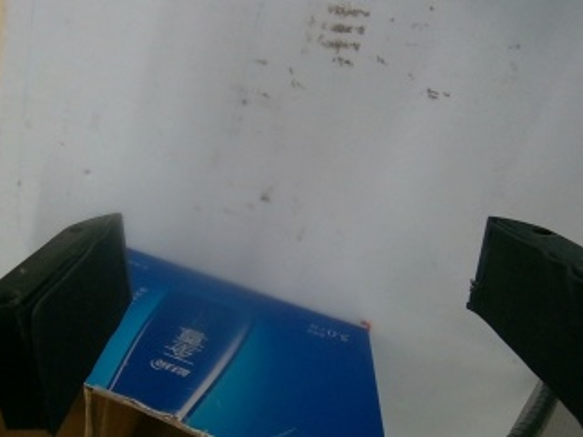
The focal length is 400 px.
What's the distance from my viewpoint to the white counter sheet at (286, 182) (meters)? Roughly 0.313 meters.
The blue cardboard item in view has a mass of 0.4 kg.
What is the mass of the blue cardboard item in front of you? 0.4 kg
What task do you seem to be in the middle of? Probably reaching for a blue carton
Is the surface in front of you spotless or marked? It is marked with dark specks and smudges.
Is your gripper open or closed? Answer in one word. Open
